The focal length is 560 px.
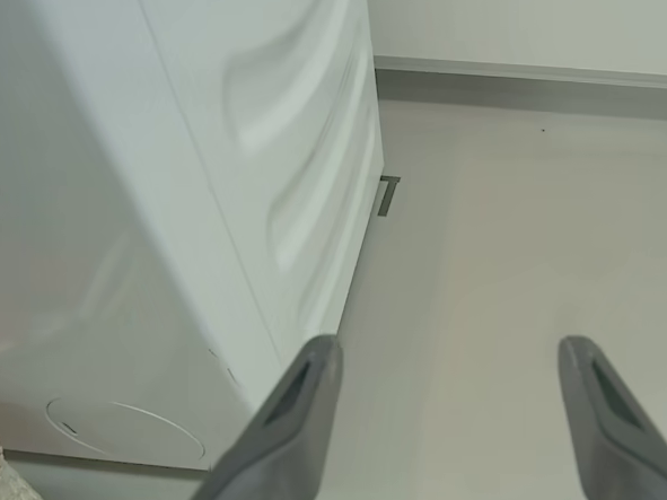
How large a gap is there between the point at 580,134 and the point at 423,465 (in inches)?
23.38

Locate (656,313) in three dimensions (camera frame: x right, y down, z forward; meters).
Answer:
(0.347, 0.064, 0.556)

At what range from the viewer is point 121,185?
0.254 metres

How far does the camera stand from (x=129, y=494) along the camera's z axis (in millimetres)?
486

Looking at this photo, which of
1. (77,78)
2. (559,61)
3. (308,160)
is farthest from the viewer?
(559,61)

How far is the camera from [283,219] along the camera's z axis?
42.4 centimetres

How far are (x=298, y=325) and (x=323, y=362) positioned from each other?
35.5 centimetres

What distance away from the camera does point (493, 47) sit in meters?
0.811

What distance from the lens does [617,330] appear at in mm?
546

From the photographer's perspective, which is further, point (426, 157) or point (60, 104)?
point (426, 157)

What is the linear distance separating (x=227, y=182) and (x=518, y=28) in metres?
0.609

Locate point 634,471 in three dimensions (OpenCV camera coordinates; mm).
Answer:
(44, 32, 72)

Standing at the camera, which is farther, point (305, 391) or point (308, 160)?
point (308, 160)

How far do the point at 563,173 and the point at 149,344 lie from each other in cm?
62.7

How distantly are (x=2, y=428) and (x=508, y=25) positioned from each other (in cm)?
74.3

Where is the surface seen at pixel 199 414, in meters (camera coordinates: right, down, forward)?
(-0.092, 0.112, 0.386)

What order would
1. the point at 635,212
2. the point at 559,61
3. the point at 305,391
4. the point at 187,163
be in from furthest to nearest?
the point at 559,61, the point at 635,212, the point at 187,163, the point at 305,391

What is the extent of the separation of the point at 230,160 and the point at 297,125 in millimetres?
122

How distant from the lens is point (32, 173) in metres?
0.259

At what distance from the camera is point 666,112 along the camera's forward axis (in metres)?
0.846

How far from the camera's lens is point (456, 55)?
833mm

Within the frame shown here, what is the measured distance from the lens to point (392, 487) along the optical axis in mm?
457

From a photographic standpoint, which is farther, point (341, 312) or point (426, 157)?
point (426, 157)
